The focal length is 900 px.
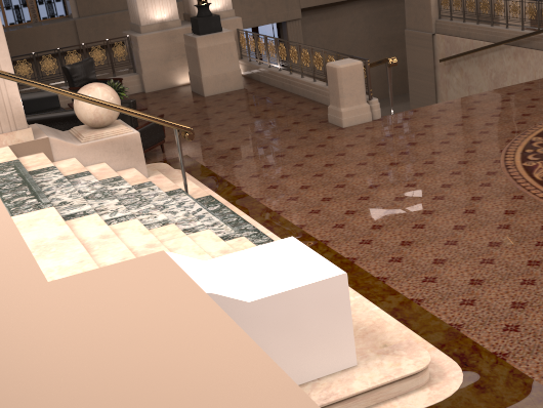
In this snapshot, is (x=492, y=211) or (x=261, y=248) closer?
(x=261, y=248)

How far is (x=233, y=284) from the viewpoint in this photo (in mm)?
5667

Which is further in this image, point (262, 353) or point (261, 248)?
point (261, 248)

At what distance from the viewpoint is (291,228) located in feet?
29.0

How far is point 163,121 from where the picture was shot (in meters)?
9.30

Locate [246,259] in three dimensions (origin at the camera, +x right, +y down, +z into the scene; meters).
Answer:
(-0.17, 0.37, 6.03)

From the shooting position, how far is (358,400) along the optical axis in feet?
18.2

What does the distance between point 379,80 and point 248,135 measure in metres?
14.5

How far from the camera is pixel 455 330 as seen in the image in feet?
21.0

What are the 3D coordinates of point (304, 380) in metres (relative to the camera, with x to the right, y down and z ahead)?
(0.21, 1.13, 5.69)

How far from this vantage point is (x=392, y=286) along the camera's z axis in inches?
285

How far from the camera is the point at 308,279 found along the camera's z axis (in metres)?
5.58

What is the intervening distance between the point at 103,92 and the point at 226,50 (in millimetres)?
5584

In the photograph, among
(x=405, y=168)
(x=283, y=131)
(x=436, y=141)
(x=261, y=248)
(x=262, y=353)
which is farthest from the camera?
(x=283, y=131)

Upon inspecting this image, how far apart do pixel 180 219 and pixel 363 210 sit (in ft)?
6.43

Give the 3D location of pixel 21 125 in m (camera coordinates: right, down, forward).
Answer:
(-2.54, -0.78, 9.42)

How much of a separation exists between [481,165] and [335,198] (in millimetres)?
1710

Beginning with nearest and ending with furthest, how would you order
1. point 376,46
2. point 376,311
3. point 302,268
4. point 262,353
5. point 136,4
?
point 262,353 → point 302,268 → point 376,311 → point 136,4 → point 376,46

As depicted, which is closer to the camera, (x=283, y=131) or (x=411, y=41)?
(x=283, y=131)

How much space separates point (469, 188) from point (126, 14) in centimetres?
1493

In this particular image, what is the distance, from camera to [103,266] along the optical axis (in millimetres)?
6229

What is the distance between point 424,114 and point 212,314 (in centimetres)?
796

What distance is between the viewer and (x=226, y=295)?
17.5 feet
